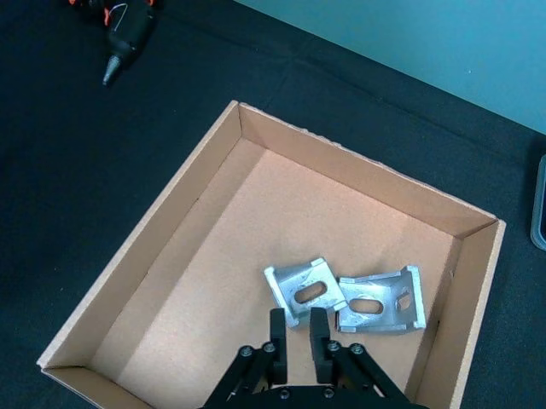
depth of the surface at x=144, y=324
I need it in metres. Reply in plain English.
The depth is 0.214 m.
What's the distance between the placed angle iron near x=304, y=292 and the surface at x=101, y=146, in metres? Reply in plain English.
Approximately 0.197 m.
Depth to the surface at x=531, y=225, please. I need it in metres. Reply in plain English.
0.253 m, roughly.
